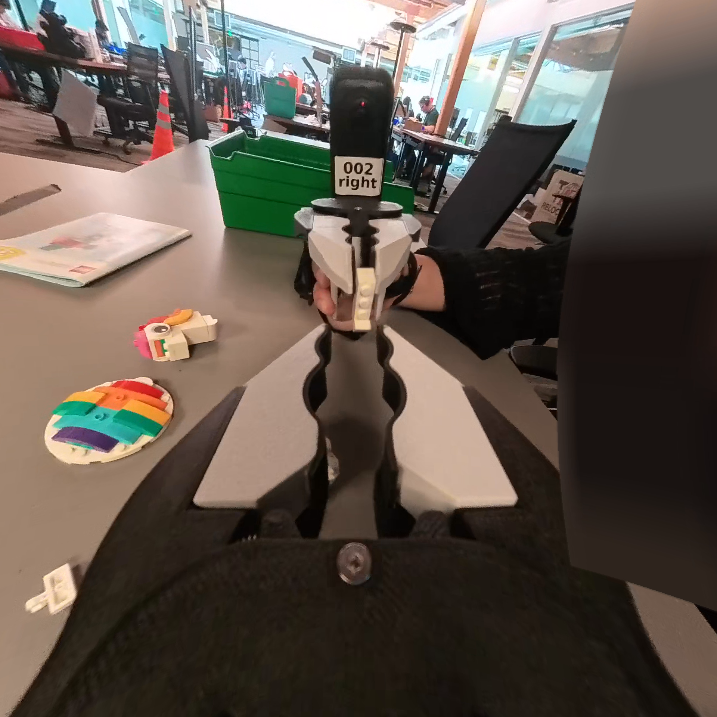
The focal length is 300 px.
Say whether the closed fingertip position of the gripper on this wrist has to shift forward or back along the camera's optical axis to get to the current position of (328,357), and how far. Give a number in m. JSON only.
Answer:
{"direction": "back", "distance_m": 0.024}

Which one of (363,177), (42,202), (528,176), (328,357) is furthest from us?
(528,176)

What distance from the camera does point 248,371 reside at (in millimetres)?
244

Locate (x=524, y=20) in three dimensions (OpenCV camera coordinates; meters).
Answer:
(2.578, -5.233, 4.661)

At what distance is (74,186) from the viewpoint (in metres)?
0.465

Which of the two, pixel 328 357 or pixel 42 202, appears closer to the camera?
pixel 328 357

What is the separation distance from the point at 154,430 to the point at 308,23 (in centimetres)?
696.5

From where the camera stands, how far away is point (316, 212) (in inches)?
8.81

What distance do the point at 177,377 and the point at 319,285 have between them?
126 millimetres

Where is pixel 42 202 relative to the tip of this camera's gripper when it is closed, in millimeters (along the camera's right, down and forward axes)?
(-422, -193, 249)

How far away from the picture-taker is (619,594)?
51 mm

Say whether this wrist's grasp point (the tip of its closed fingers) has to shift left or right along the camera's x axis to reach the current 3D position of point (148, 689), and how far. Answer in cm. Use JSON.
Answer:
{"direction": "left", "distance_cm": 2.7}

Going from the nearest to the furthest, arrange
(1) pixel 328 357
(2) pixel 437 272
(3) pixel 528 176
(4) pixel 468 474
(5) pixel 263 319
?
(4) pixel 468 474
(1) pixel 328 357
(5) pixel 263 319
(2) pixel 437 272
(3) pixel 528 176

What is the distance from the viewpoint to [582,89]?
414.3 centimetres

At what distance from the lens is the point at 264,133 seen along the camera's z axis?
1.739 ft

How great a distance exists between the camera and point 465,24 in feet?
14.251

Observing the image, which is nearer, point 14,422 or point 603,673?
point 603,673

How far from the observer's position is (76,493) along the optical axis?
0.157 metres

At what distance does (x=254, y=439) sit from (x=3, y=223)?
0.496 metres

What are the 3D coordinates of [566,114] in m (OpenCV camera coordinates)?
(3.002, -3.525, 4.345)

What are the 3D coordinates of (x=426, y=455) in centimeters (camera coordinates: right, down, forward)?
(1.7, 2.4, 7.3)

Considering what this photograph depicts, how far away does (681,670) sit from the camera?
149 mm

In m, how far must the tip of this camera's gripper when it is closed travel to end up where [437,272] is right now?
0.232

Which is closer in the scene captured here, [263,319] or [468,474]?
[468,474]

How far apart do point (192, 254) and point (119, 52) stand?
593.8 cm

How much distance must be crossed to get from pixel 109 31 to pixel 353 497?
7.156m

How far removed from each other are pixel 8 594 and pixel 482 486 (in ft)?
0.640
